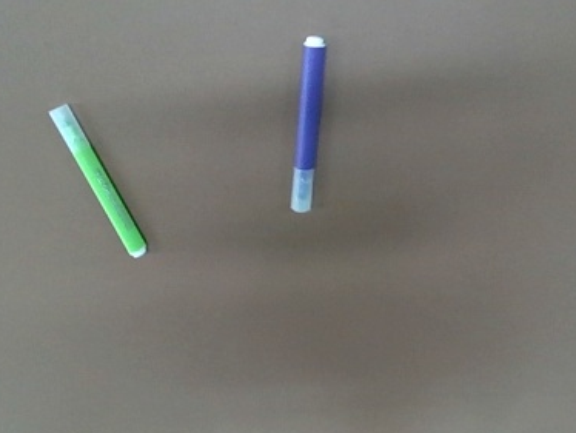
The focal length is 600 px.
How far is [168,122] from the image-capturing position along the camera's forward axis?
0.460 m

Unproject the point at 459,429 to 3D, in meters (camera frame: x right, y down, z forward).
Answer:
(0.162, 0.201, 0.551)

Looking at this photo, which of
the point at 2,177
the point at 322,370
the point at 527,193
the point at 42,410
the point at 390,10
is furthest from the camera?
the point at 42,410

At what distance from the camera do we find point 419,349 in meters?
0.520

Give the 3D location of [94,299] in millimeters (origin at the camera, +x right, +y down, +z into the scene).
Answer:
(-168, 73, 529)

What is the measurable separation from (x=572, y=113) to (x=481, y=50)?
8.4 cm

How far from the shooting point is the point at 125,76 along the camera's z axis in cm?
44.9

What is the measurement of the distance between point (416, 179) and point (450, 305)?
11.8 centimetres

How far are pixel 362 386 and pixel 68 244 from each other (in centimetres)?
28.6

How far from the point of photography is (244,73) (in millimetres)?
440

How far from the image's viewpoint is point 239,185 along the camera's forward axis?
0.475 meters

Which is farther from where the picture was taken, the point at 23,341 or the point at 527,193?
the point at 23,341

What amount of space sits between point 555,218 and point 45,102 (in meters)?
0.405

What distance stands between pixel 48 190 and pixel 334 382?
0.975ft

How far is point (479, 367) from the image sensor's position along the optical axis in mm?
522

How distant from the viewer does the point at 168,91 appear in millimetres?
451

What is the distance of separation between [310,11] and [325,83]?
0.051 m

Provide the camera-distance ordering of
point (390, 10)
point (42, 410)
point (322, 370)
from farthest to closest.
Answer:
1. point (42, 410)
2. point (322, 370)
3. point (390, 10)

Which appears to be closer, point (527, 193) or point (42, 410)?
point (527, 193)

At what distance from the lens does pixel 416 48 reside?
422 millimetres

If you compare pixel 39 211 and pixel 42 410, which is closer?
pixel 39 211

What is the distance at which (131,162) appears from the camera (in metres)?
0.475

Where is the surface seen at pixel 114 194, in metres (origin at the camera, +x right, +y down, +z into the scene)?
(-0.137, -0.017, 0.483)
